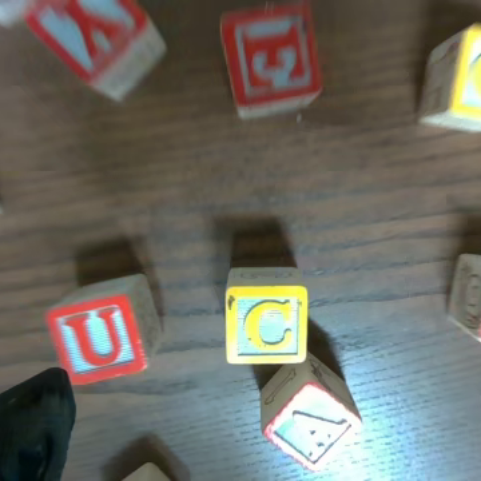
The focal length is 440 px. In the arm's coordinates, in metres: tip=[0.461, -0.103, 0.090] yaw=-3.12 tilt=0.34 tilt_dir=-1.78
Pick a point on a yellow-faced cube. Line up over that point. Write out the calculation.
Yellow-faced cube: pixel (267, 293)
Going straight down, the gripper lands at: (261, 310)
Offset right in the image ≈ 0.002 m
Offset up in the image ≈ 0.007 m
Image right, in the arm's axes = (cos(yaw), sin(yaw)) = (cos(-3.12), sin(-3.12)) = (-1.000, -0.022)
Image up, in the arm's axes = (-sin(yaw), cos(yaw)) = (0.022, -1.000)
Move = offset right * image right + offset up * image up = 0.002 * (-1.000, -0.022) + 0.007 * (0.022, -1.000) = (-0.002, -0.007) m
Goal = tip + move = (0.461, -0.103) + (-0.002, -0.007) = (0.459, -0.110) m
Distance to move = sqrt((-0.002)^2 + (-0.007)^2) = 0.007 m
Lined up to begin with (within 0.02 m)? 0.007 < 0.02, so yes
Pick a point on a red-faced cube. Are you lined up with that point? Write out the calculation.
Red-faced cube: pixel (267, 34)
Going straight down, the gripper lands at: (261, 310)
Offset right in the image ≈ 0.002 m
Offset up in the image ≈ 0.096 m
Image right, in the arm's axes = (cos(yaw), sin(yaw)) = (cos(-3.12), sin(-3.12)) = (-1.000, -0.022)
Image up, in the arm's axes = (-sin(yaw), cos(yaw)) = (0.022, -1.000)
Move = offset right * image right + offset up * image up = 0.002 * (-1.000, -0.022) + 0.096 * (0.022, -1.000) = (0.000, -0.096) m
Goal = tip + move = (0.461, -0.103) + (0.000, -0.096) = (0.461, -0.199) m
Distance to move = sqrt(0.000^2 + (-0.096)^2) = 0.096 m
Lined up (within 0.02 m)? 0.096 >= 0.02, so no
